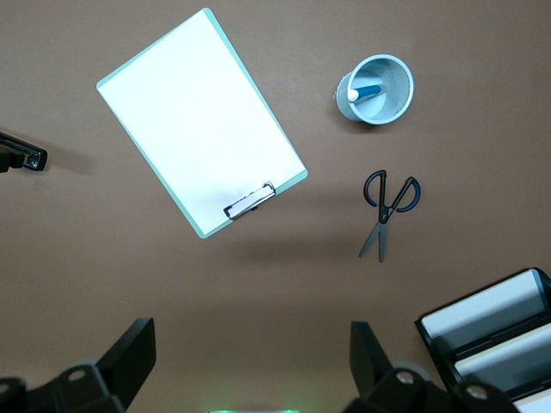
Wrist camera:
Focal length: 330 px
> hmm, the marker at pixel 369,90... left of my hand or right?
Right
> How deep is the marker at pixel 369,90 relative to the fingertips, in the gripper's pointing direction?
32.7 cm
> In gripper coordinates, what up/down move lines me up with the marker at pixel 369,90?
18.9 cm up
